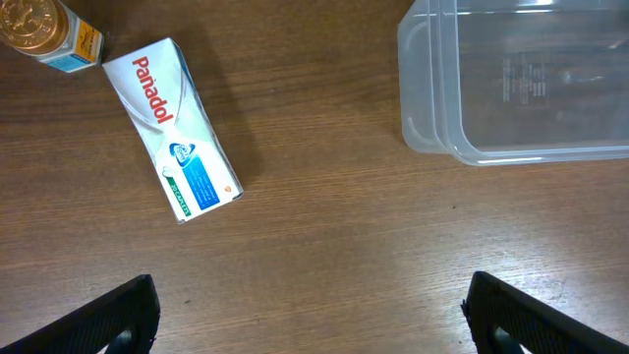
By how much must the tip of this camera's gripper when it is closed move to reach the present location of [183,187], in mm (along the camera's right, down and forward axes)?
(-91, -27, 126)

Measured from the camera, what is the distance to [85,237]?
24.8 cm

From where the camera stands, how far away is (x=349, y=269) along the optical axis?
269mm

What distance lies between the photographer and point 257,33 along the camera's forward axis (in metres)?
0.254

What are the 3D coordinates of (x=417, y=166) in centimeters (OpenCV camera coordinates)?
(8.6, -1.0, 27.0)

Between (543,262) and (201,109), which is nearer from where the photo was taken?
(201,109)

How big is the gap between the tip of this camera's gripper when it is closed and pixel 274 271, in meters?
0.177

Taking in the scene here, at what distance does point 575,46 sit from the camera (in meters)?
0.278

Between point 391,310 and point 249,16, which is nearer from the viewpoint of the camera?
point 249,16

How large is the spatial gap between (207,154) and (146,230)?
88mm

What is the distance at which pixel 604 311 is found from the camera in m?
0.293

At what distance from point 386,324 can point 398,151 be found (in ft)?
0.487

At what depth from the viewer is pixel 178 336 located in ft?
0.849

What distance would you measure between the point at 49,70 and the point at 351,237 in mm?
269

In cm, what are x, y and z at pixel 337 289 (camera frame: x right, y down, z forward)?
(1.8, 9.4, 26.9)

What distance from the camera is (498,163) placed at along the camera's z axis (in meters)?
0.176

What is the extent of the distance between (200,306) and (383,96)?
0.751 feet

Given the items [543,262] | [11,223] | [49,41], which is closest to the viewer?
[49,41]

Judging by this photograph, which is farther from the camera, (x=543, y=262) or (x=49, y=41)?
(x=543, y=262)

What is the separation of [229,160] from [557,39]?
0.301 m

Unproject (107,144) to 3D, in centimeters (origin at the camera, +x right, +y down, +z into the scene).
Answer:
(-16.3, -2.6, 24.7)

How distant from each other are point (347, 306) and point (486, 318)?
0.655 feet

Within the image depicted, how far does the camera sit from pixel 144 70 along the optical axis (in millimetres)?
218

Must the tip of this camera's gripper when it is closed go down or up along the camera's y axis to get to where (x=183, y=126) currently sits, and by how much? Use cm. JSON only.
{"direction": "up", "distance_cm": 6.9}

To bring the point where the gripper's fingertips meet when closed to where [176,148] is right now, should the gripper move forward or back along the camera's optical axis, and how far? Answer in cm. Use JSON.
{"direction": "forward", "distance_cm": 12.4}

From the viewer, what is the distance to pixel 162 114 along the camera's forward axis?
218mm

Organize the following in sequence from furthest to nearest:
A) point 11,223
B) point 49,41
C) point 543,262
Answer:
point 543,262, point 11,223, point 49,41
